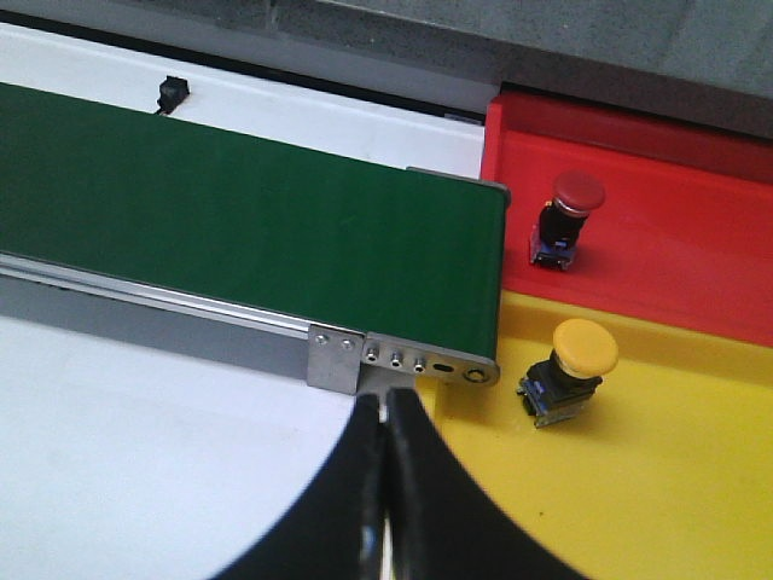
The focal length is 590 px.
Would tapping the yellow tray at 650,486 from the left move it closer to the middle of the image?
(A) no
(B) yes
(A)

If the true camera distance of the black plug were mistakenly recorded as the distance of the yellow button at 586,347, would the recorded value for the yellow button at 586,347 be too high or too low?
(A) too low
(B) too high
(B)

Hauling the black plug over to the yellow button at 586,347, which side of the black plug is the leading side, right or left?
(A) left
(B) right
(B)

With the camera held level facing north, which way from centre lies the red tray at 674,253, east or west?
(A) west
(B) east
(B)

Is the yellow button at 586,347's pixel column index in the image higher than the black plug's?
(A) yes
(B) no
(A)

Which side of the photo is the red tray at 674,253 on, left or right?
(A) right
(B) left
(A)

